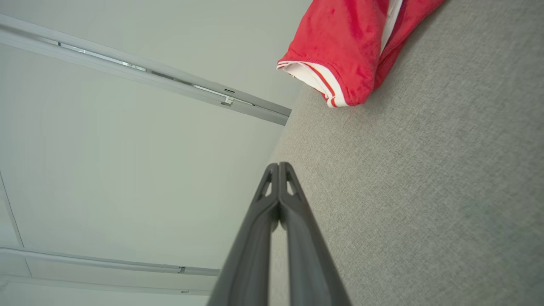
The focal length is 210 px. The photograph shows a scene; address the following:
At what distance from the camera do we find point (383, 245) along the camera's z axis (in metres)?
0.155

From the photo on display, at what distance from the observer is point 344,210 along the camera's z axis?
0.645ft

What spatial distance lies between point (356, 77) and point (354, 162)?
76 mm

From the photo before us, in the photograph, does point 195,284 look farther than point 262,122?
Yes

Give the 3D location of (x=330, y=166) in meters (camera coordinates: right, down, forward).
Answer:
(0.065, 0.017, 0.229)

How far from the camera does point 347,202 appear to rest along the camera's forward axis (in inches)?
7.66

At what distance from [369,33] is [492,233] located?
0.160 meters

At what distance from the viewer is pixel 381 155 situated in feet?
0.560

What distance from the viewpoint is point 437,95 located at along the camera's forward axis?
13.8cm

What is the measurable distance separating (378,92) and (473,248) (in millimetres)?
132

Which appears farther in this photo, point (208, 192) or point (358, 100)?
point (208, 192)

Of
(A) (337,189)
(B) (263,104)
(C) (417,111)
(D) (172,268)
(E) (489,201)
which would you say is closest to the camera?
(E) (489,201)

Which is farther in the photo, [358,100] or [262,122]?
[262,122]

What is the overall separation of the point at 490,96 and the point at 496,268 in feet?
0.299

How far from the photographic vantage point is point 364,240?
6.73 inches

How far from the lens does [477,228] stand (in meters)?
0.107

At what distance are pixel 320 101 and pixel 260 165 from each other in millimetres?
594

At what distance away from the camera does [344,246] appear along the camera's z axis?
0.189 metres

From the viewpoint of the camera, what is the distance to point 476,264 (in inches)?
4.14

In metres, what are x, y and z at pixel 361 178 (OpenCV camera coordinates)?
(0.081, 0.025, 0.186)

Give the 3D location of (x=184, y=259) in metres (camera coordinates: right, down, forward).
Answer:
(-0.430, 0.541, 1.029)

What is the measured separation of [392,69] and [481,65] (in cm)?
6.6

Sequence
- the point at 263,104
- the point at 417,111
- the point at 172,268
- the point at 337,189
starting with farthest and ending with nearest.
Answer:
the point at 172,268, the point at 263,104, the point at 337,189, the point at 417,111
